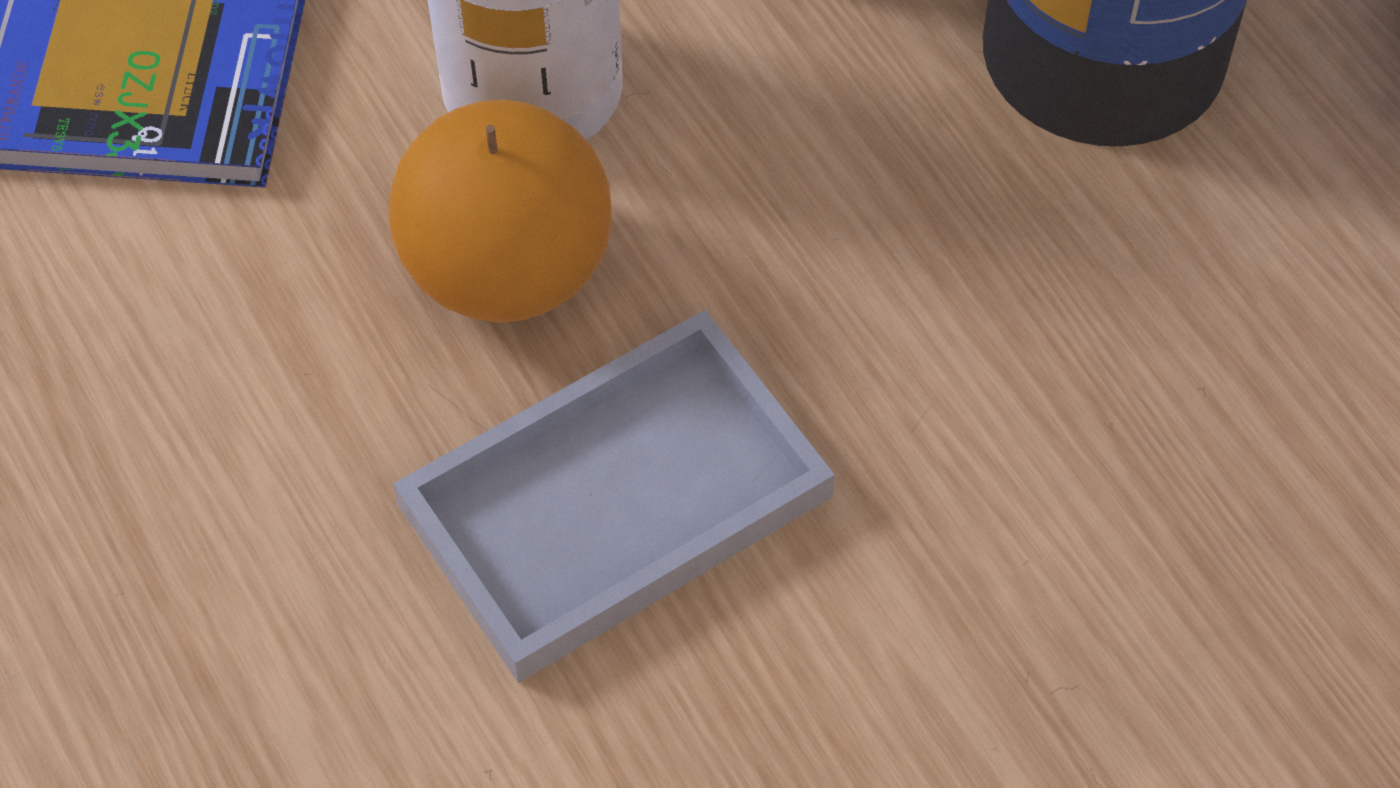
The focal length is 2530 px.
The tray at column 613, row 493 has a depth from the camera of 70.5cm.
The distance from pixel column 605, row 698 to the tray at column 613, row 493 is 6.1cm.
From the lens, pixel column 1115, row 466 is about 71.2cm away.
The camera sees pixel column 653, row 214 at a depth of 75.6cm.
